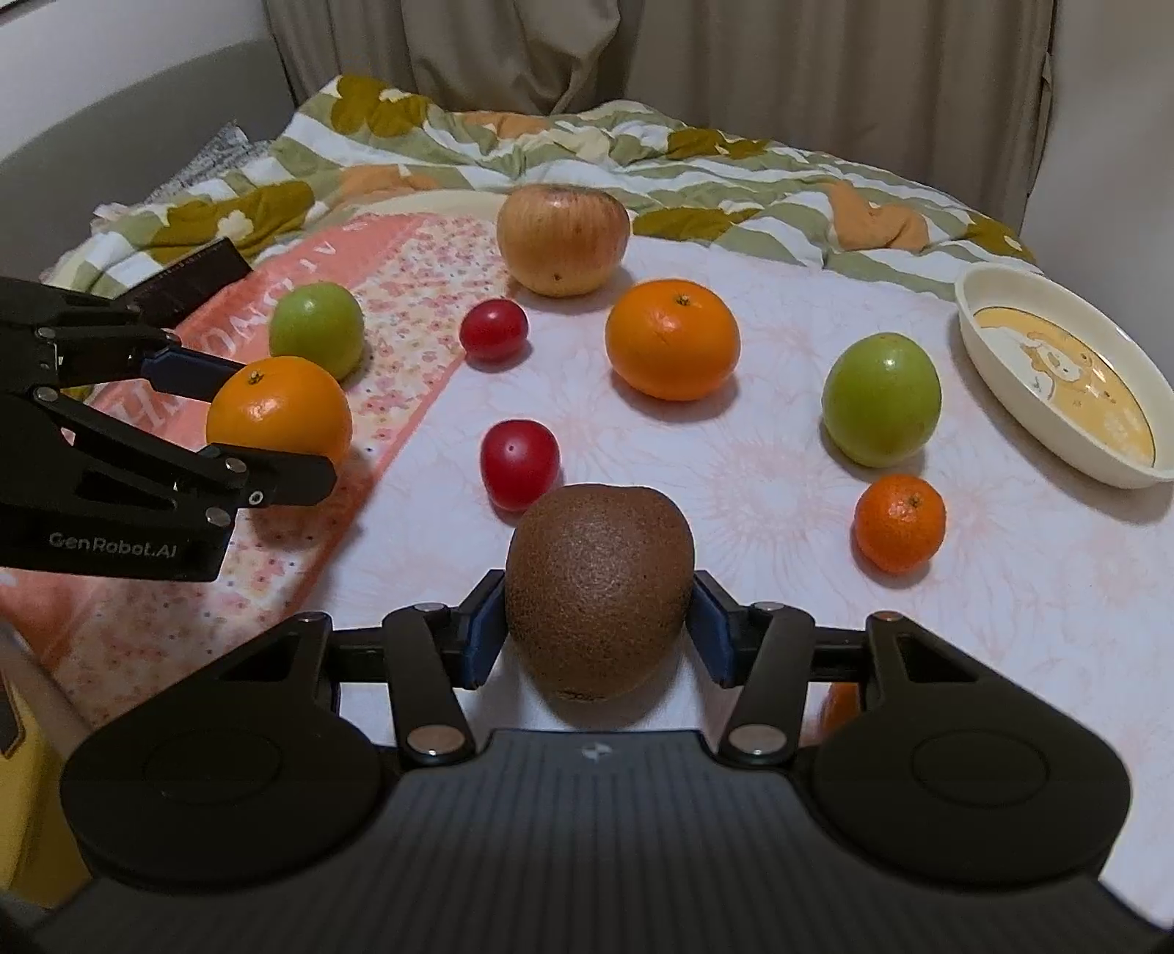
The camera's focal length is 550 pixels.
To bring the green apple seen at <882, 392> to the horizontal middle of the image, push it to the left.
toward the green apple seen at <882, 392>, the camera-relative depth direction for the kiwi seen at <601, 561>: farther
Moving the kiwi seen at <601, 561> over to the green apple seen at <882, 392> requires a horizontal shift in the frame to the right.
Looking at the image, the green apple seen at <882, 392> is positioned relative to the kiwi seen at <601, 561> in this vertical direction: up.
